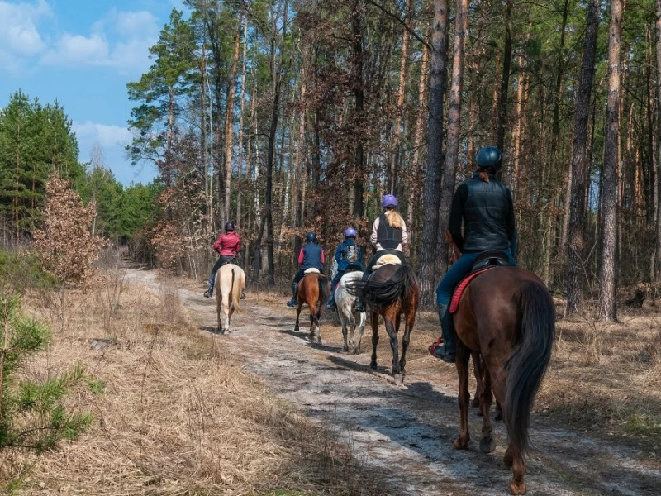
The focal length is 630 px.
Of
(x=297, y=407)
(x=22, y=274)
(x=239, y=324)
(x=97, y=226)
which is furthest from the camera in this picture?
(x=97, y=226)

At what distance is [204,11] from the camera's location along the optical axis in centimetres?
3622

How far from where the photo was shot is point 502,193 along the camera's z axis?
19.1ft

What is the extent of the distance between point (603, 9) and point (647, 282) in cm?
1035

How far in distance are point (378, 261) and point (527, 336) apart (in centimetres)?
559

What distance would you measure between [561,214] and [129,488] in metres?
28.0

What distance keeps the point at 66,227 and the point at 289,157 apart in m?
30.6

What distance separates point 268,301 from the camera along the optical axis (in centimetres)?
2409

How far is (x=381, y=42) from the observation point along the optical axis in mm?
25031

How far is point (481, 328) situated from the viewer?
16.8 feet

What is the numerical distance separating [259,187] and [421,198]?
50.9ft

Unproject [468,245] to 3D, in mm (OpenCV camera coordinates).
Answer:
(1279, -27, 5895)

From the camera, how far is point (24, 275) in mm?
12984

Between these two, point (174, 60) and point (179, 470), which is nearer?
point (179, 470)

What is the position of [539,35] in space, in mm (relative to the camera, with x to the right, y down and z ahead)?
(9093, -9273, 27625)

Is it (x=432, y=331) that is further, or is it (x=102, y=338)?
(x=432, y=331)

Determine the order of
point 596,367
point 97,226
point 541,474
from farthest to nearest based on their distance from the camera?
point 97,226
point 596,367
point 541,474

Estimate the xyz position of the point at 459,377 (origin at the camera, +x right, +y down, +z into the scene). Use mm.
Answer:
(1255, 1255, 6152)

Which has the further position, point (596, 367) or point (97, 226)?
point (97, 226)

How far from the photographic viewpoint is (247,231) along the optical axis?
131 ft

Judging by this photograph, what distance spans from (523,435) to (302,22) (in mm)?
19835

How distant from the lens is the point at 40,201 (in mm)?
44750

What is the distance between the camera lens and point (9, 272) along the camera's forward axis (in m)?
12.8
